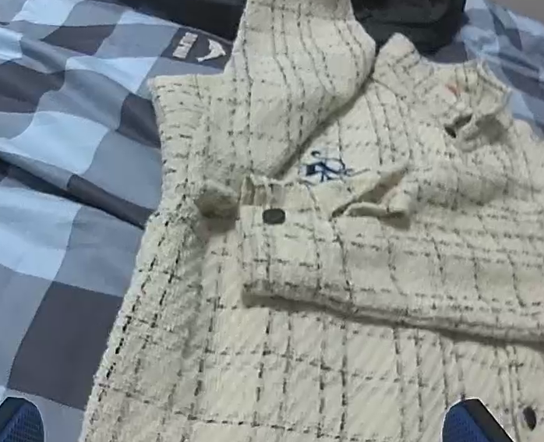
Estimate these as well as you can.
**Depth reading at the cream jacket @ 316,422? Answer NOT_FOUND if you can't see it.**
23cm.

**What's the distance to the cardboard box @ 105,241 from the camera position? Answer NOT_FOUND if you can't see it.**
NOT_FOUND

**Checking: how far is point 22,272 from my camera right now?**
27cm.

